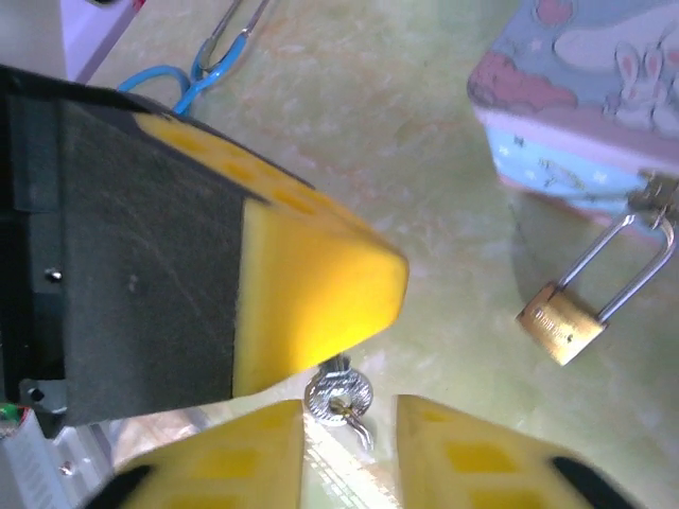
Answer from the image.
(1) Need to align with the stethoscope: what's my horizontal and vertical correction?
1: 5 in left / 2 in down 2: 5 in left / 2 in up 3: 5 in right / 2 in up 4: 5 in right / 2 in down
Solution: 2
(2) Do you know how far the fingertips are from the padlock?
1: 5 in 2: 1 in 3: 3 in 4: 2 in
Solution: 1
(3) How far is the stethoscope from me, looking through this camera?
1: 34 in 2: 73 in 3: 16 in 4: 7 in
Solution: 3
